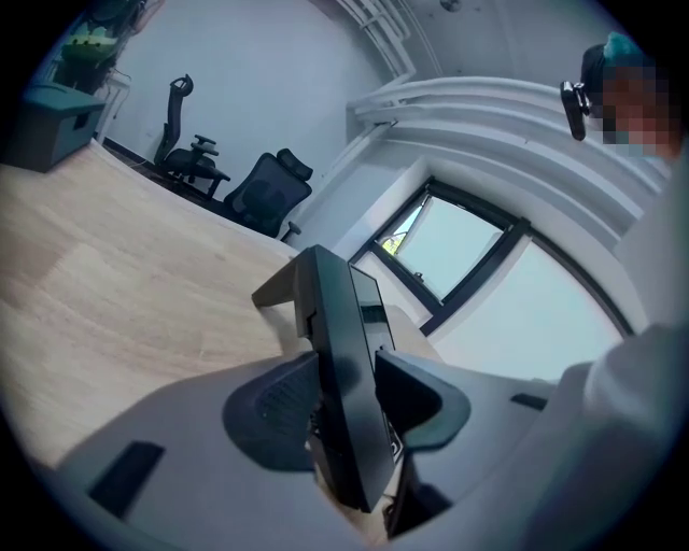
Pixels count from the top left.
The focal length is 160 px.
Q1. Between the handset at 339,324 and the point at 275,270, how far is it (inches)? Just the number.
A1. 6.3

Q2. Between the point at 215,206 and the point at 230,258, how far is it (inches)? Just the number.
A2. 39.2

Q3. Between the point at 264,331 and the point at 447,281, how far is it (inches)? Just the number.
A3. 53.1

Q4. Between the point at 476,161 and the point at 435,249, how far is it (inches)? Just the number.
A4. 29.4

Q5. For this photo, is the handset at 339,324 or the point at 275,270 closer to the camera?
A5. handset at 339,324

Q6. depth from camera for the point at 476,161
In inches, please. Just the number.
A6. 31.4

